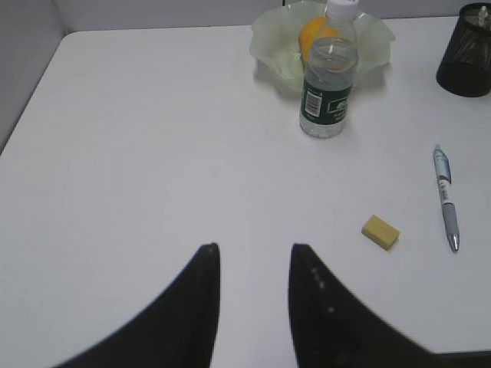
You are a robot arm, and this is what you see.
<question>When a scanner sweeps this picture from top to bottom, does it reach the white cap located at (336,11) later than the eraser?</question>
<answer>No</answer>
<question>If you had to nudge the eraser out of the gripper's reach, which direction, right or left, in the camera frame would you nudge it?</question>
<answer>Right</answer>
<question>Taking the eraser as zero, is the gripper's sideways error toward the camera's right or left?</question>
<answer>Left</answer>
